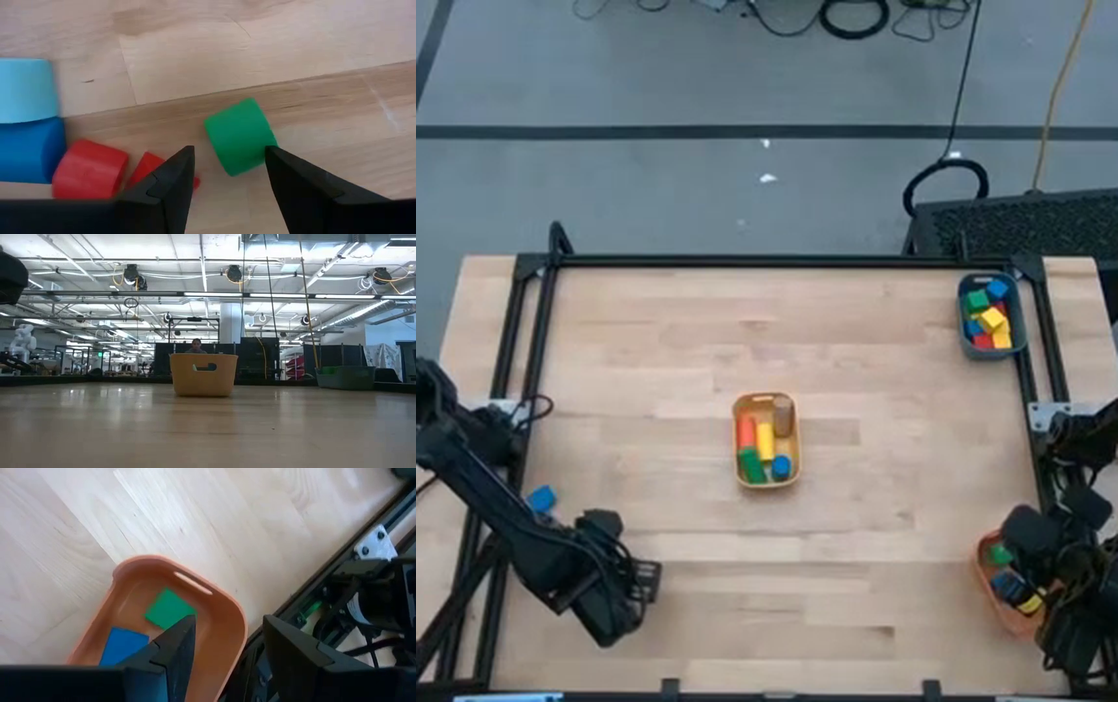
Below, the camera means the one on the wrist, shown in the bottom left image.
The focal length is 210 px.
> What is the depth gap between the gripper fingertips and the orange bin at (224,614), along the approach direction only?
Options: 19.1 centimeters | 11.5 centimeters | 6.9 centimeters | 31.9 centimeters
6.9 centimeters
